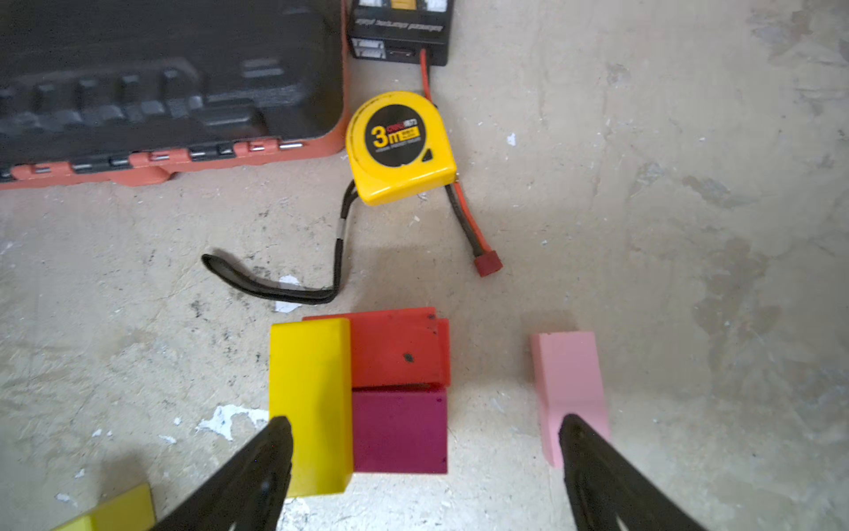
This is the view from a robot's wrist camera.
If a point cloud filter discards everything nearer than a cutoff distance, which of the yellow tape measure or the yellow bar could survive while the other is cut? The yellow tape measure
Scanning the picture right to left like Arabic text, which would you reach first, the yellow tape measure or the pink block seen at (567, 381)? The pink block
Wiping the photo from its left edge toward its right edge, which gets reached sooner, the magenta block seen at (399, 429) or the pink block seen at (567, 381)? The magenta block
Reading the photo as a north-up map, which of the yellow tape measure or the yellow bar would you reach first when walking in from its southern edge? The yellow bar
